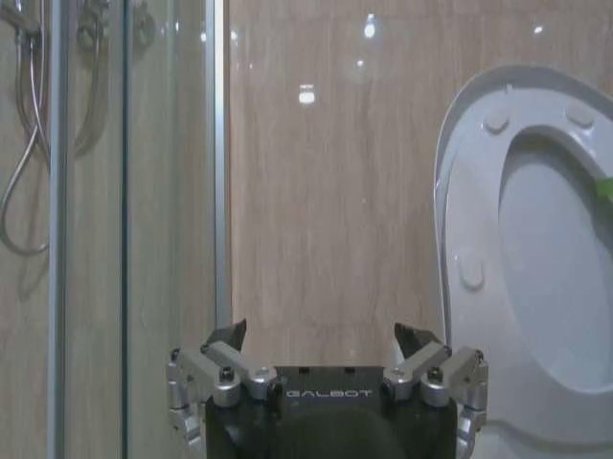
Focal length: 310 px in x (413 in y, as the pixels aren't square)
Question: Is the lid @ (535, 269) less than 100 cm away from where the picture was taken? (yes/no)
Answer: yes

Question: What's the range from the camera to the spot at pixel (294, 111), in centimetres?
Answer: 80.0 cm

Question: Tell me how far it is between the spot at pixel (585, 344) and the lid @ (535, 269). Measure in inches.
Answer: 4.3 in

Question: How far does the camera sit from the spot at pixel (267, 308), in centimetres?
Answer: 78.3 cm

